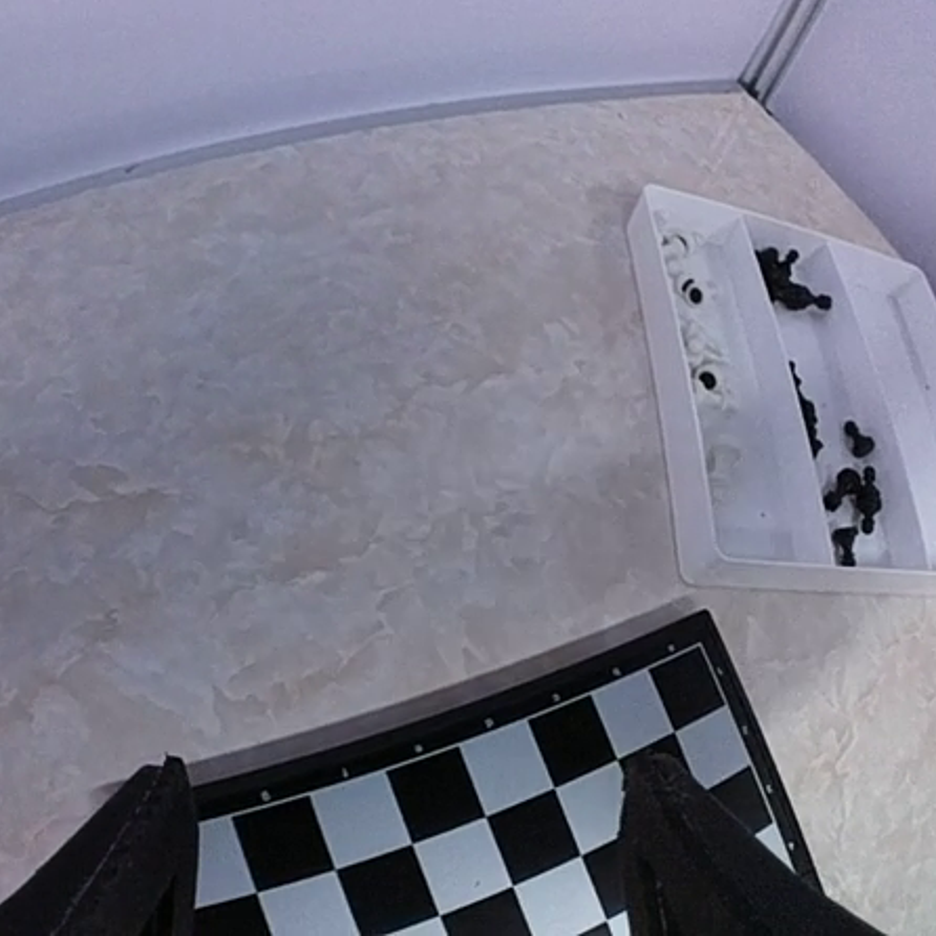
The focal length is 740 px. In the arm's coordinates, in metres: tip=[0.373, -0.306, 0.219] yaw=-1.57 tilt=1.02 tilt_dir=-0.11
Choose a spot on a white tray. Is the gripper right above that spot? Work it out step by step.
White tray: pixel (924, 542)
Going straight down, the gripper lands at: (313, 829)
Offset right in the picture ≈ 0.346 m
Offset up in the picture ≈ 0.124 m
Picture right, in the arm's axes = (cos(yaw), sin(yaw)) = (cos(-1.57), sin(-1.57)) = (0.001, -1.000)
Picture up, in the arm's axes = (-sin(yaw), cos(yaw)) = (1.000, 0.001)
Move = offset right · picture right + offset up · picture up = 0.346 · (0.001, -1.000) + 0.124 · (1.000, 0.001) = (0.124, -0.346) m
Target = tip + move = (0.373, -0.306) + (0.124, -0.346) = (0.497, -0.652) m
Distance to move = √(0.124² + (-0.346)²) = 0.368 m
Lined up (within 0.02 m)? 0.368 ≥ 0.02, so no
